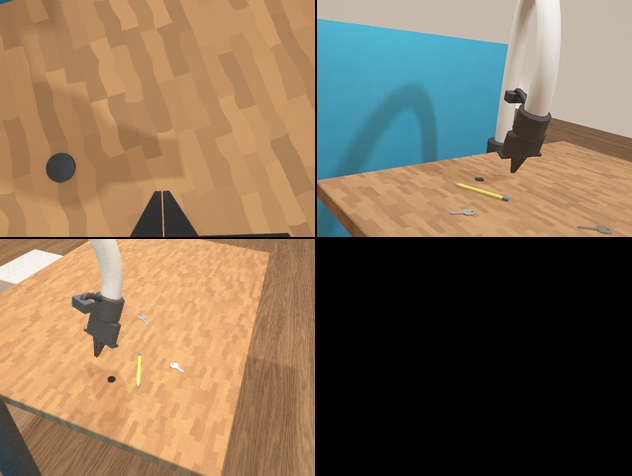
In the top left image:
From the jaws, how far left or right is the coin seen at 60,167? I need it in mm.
left 73 millimeters

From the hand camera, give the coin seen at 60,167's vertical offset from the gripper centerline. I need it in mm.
up 9 millimeters

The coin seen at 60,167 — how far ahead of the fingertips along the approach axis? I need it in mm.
22 millimeters

